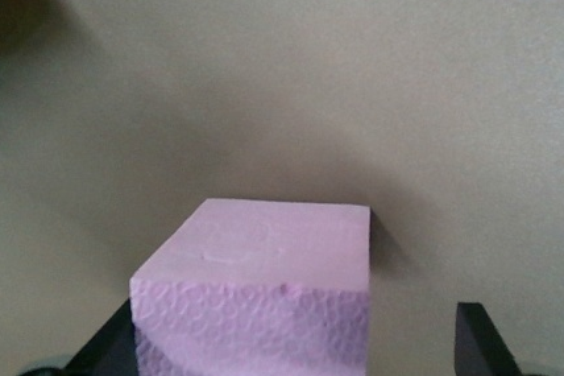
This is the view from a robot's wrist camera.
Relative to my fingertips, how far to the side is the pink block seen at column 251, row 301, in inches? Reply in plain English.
Measured left/right from the fingertips, the pink block seen at column 251, row 301 sits 0.4 inches to the left.
